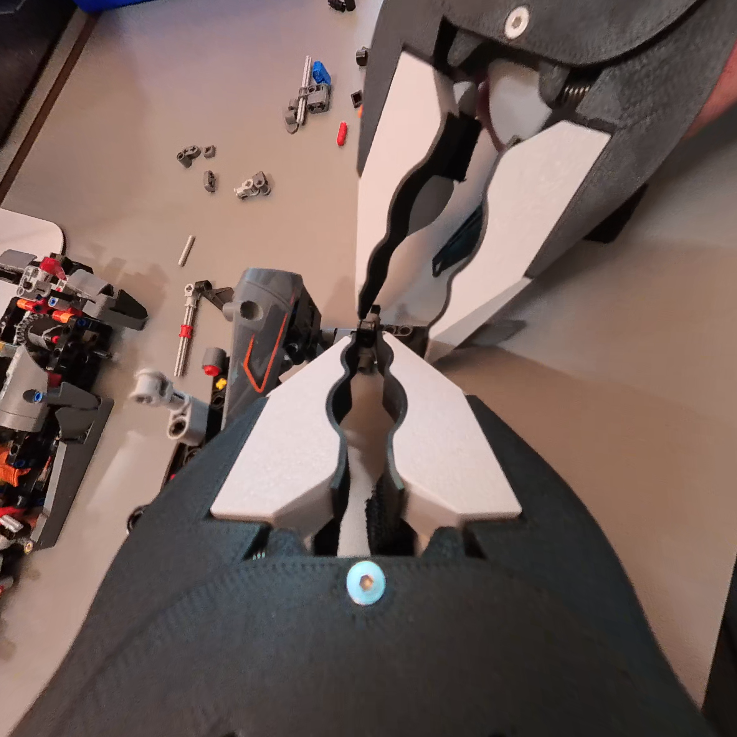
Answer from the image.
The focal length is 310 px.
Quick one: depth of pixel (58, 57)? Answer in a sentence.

Its depth is about 32.9 centimetres.

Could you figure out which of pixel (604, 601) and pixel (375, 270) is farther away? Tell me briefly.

Pixel (375, 270).

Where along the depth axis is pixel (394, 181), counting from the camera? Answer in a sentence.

Pixel (394, 181) sits about 11.9 centimetres away.

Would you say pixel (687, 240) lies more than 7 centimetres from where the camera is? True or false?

True

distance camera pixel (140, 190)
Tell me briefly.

Looks like 25.5 centimetres.

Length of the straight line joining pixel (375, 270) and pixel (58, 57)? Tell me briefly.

47.6 centimetres

